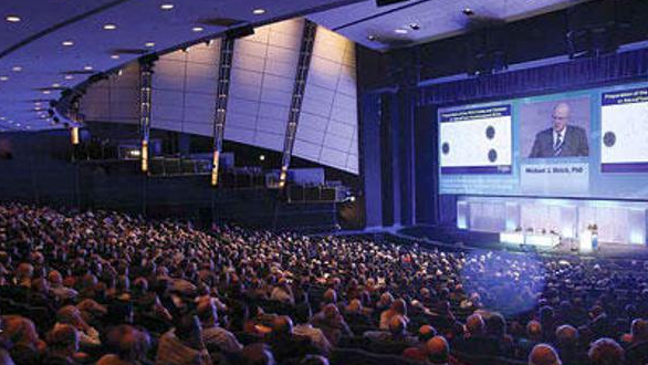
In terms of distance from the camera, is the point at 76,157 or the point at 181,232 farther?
the point at 76,157

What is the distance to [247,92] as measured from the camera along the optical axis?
1074 inches

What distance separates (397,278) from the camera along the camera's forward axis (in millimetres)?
12750

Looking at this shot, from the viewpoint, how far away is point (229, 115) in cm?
2755

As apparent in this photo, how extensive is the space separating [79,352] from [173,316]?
5.89 feet

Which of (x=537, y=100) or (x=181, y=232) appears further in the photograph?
(x=537, y=100)

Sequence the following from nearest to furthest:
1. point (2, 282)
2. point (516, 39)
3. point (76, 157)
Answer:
point (2, 282) < point (516, 39) < point (76, 157)

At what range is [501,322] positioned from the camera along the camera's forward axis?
6.17 m

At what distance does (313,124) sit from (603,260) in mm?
13802

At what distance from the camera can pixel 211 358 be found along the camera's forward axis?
16.3 ft

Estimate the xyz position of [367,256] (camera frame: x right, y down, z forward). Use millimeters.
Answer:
(1286, 2170, 17755)

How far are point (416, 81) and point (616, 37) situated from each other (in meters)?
8.56

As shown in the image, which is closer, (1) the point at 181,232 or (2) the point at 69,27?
(2) the point at 69,27

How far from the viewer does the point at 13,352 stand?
4.40 meters

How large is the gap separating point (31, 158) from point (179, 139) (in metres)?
8.69

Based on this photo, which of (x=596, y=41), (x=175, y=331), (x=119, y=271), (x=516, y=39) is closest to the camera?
(x=175, y=331)

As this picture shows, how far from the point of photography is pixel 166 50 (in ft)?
38.4

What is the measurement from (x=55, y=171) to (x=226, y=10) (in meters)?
23.7

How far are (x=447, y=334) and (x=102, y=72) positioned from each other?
1070 cm

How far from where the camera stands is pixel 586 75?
70.2ft

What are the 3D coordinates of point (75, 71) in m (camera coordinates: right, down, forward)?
(-5.61, -2.51, 13.65)

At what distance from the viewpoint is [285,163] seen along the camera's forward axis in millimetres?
28059

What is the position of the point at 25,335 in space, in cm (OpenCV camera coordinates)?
(-240, 123, 484)
